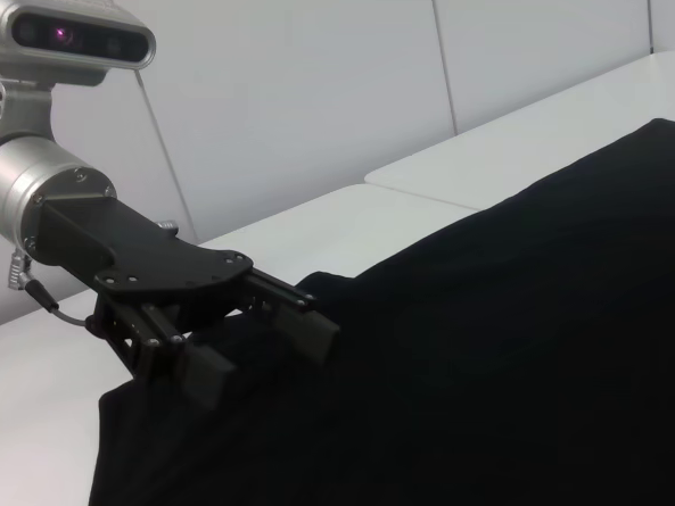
Is the surface at column 454, row 300 at less than 400 mm from the camera? Reply YES or NO. NO.
is the surface at column 11, row 209 closer than 200 mm to the camera
Reply YES or NO. NO.
Quick one: depth of the surface at column 36, row 371 in millimeters? 579
What distance separates the surface at column 32, row 198 from the camera in millimeters? 356
Please tell me the depth of the surface at column 446, row 225 as seen from the camera. In millimeters, please. 663
how far away is the surface at column 322, row 249 from the camera in this shot
In millimeters, please. 683
